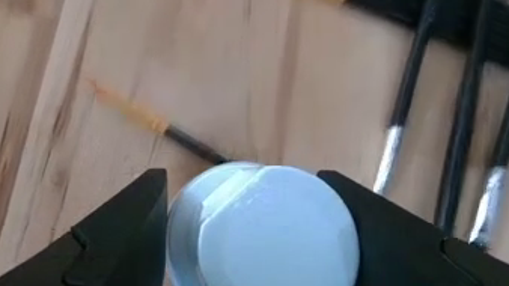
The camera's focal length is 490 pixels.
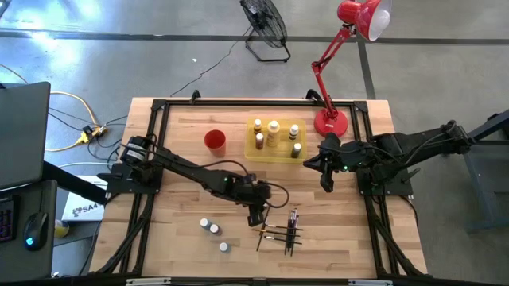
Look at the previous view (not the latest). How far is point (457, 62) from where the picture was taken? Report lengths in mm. 216
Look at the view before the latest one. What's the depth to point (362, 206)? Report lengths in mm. 87
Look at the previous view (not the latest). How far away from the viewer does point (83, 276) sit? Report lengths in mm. 60
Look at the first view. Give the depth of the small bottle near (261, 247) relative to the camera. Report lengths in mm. 80
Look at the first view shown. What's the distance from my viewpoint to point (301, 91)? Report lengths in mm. 196
